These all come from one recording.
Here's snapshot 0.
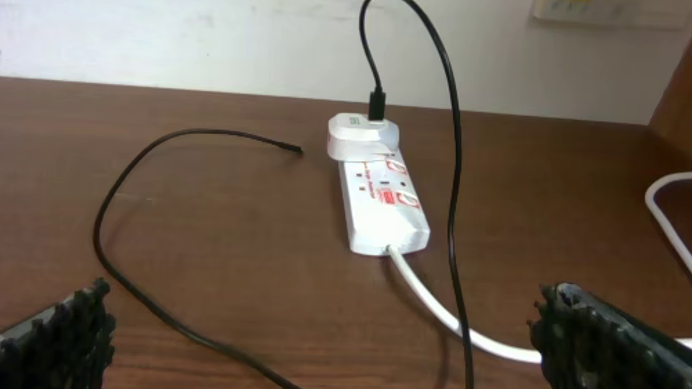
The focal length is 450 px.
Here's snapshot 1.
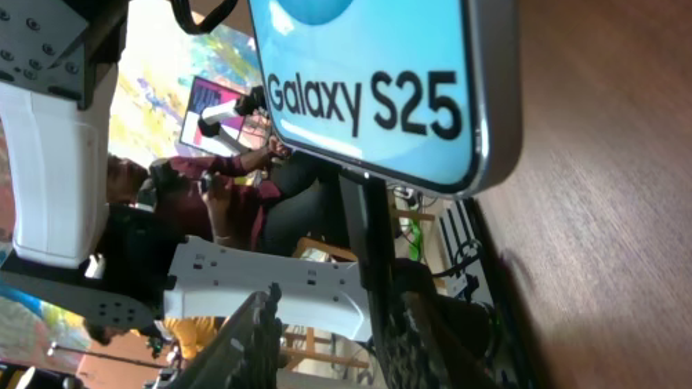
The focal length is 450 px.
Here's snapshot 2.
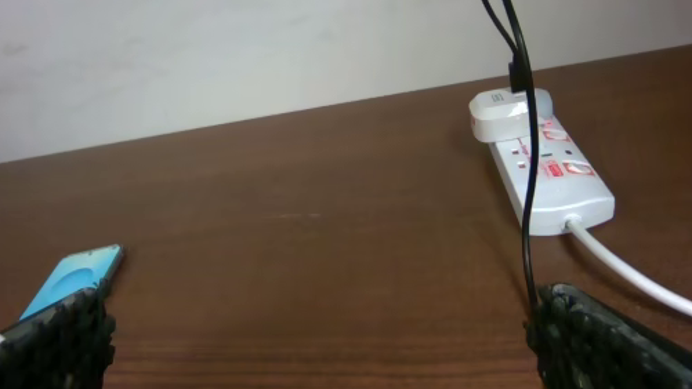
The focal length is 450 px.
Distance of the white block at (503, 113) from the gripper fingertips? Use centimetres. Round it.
35
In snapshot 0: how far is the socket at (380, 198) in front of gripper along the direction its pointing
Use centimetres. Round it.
26
